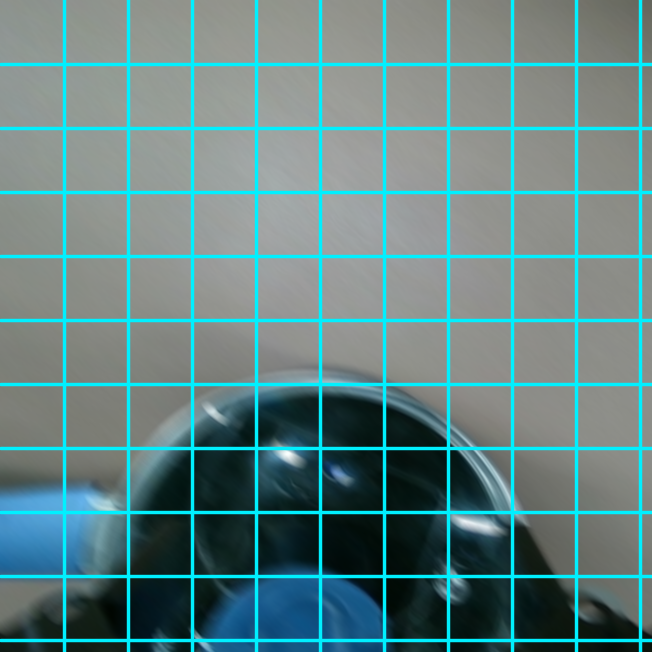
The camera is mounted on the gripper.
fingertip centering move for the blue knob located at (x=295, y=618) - 0.6in left, 1.0in down
